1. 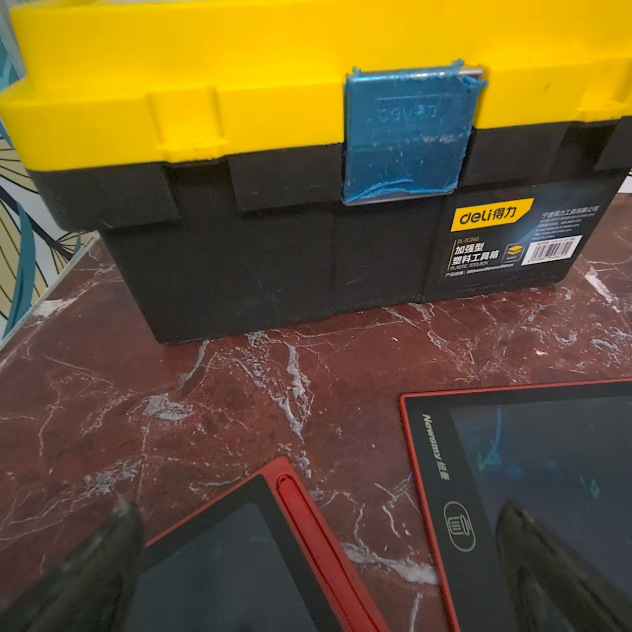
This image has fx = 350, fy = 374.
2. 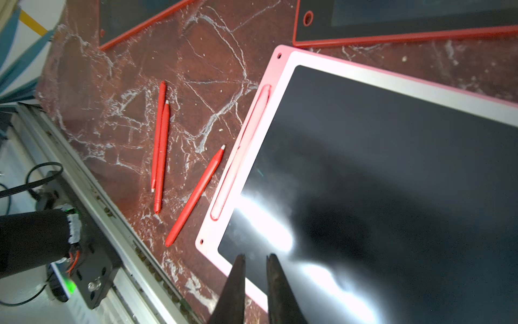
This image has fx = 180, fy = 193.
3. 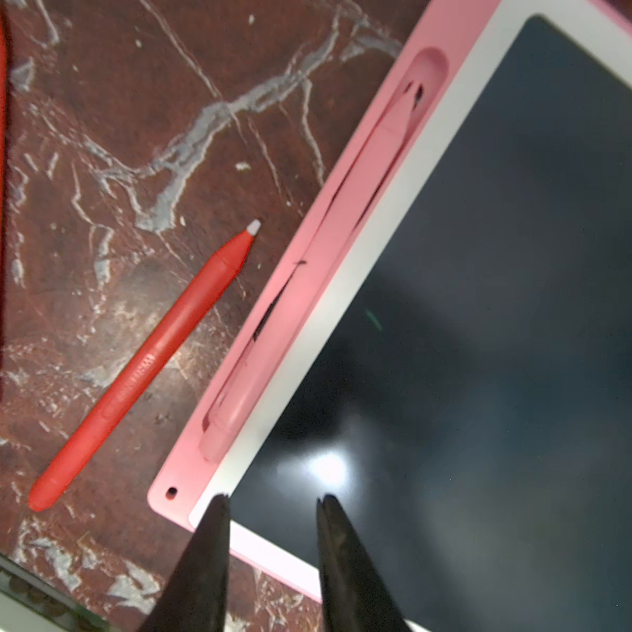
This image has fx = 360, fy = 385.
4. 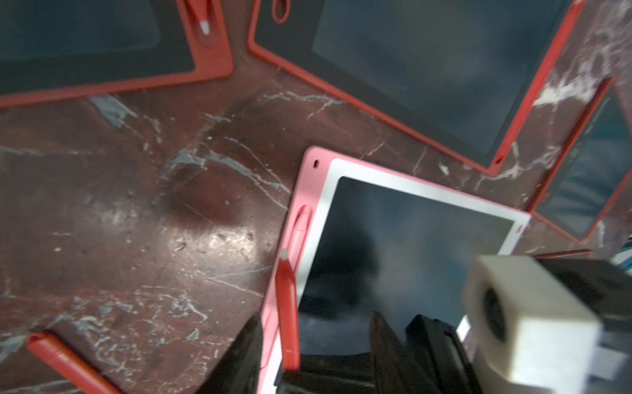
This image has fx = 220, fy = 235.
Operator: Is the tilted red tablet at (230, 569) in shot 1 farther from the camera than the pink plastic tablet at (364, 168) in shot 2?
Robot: yep
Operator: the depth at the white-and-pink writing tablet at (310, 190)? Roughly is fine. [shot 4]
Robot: roughly 13 cm
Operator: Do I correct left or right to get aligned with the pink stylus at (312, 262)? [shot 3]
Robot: right
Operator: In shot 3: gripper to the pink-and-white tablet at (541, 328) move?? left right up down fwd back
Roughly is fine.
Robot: right 8 cm; up 3 cm; forward 3 cm
